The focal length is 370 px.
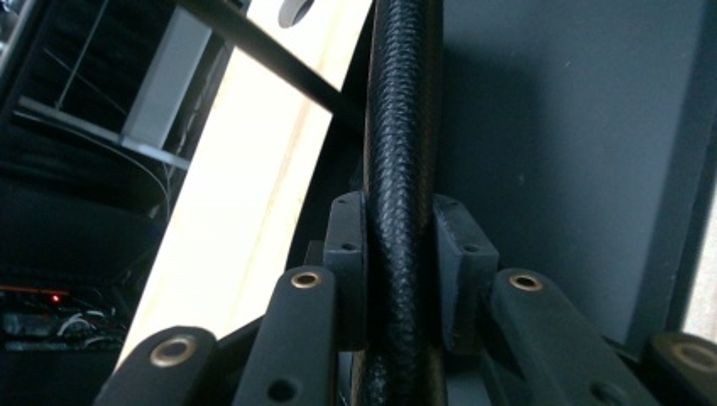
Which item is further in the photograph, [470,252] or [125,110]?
[125,110]

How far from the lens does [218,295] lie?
272 mm

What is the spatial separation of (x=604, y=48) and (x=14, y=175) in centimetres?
176.1

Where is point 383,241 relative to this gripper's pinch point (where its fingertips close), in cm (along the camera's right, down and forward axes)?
(-0.3, 0.2, -2.0)

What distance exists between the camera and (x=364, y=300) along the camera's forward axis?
0.263ft

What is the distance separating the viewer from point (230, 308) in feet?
0.848

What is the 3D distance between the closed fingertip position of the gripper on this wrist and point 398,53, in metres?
0.054

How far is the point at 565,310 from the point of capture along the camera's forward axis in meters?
0.063

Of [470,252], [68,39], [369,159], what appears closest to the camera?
[470,252]

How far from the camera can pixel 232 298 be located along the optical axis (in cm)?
26.1

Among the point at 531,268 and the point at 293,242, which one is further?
the point at 293,242

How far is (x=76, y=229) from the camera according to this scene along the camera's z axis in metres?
1.249

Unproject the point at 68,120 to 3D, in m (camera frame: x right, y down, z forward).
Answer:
(-0.987, -0.280, 1.237)

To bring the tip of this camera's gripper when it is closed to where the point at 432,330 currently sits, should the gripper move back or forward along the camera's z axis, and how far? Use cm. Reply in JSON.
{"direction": "back", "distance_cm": 2.8}

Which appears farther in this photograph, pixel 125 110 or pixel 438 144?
pixel 125 110

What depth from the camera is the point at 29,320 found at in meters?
1.310

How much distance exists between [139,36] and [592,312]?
160.1 centimetres

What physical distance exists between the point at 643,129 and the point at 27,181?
151.4cm

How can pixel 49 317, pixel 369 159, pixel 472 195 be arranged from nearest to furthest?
pixel 369 159, pixel 472 195, pixel 49 317

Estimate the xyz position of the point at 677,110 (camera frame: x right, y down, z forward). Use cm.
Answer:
(11.5, -3.3, 13.1)

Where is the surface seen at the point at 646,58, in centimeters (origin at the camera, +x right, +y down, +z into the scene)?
(11.2, -5.7, 14.2)

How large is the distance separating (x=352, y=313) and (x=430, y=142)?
5.4cm

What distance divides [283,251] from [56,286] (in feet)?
5.441

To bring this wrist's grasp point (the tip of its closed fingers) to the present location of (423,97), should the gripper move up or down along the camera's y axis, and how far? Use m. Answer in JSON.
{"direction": "up", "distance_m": 0.039}

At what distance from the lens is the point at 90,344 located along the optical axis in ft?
4.355

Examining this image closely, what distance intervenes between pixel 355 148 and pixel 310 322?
6.20 inches

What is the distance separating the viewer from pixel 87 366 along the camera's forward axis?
4.095 feet
